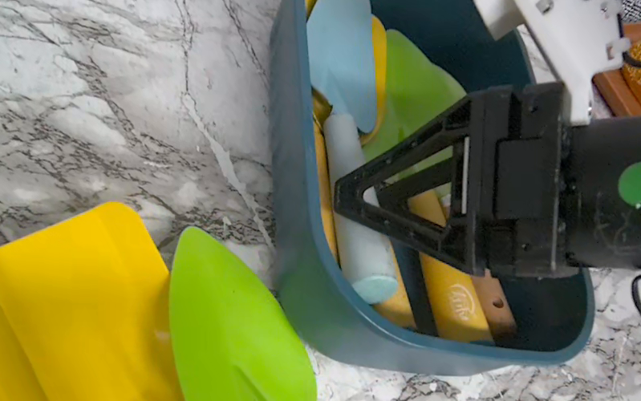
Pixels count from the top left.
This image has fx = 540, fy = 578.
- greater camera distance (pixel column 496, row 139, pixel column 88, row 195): Pixel column 88, row 195.
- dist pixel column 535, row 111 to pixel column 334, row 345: 0.119m.
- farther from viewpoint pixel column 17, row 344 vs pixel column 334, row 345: Pixel column 334, row 345.
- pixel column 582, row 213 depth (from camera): 0.200m.
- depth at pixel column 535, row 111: 0.201m.
